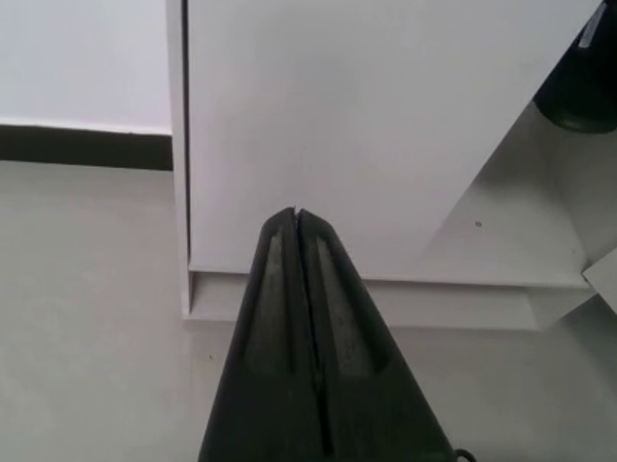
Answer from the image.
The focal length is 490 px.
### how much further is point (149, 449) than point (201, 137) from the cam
13.7 centimetres.

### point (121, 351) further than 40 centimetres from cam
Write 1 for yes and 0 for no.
1

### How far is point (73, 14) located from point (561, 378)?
68.4 centimetres.

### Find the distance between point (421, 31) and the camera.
28.0 centimetres.

